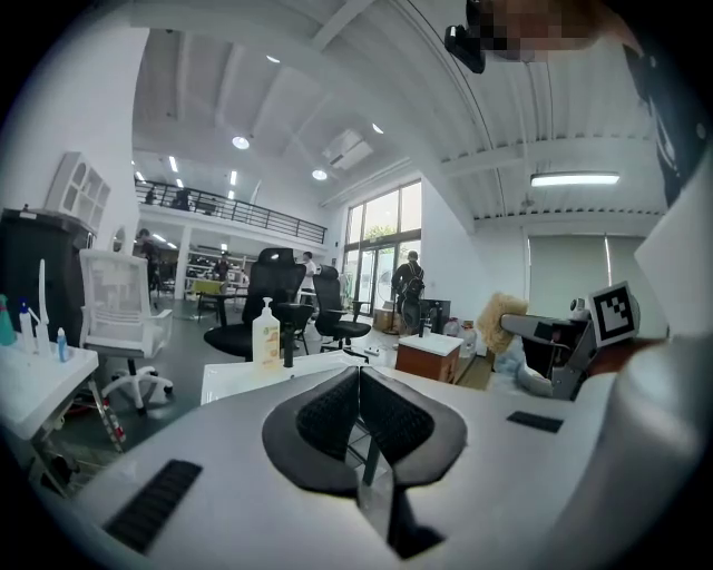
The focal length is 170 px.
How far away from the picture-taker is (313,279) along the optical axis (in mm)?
1819

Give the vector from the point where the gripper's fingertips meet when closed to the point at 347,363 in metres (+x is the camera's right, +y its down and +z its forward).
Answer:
(-0.070, 0.353, 0.705)

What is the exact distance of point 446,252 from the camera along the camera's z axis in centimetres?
351.8

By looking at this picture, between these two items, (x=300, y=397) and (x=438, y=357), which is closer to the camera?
(x=300, y=397)

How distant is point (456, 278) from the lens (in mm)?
3325

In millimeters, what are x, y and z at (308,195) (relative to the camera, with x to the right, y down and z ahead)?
(-1921, -3346, 5770)

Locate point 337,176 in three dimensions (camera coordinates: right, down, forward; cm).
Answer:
(-76.1, -370.3, 518.6)

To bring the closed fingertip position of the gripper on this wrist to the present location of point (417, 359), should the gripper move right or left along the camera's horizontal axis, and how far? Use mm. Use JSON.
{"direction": "right", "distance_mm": 447}

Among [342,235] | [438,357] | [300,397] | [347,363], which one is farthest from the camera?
[342,235]

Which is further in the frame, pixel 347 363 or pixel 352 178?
pixel 352 178

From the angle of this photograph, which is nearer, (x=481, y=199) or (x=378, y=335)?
(x=481, y=199)

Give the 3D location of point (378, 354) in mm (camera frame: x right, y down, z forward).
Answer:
(266, 989, 2254)

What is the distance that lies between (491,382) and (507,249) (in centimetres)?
247.1

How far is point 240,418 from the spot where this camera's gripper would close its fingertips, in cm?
8.3

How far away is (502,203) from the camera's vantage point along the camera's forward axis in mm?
2287

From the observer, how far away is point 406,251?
15.079 feet

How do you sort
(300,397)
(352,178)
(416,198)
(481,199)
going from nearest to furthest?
(300,397), (481,199), (416,198), (352,178)

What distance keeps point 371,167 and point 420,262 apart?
3.350 m

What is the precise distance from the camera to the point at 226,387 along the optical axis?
1.415 ft

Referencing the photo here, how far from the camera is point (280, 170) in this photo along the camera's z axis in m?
4.714

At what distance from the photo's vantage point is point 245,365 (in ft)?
1.994

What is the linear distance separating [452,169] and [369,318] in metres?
4.045

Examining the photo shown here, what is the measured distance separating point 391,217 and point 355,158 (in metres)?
2.110

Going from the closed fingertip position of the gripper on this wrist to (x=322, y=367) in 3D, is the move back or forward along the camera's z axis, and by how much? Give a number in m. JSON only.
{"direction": "forward", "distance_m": 0.629}

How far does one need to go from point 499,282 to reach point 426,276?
1.584 metres

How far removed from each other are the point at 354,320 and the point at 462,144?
2.518 metres

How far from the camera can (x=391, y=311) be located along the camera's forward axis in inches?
159.01
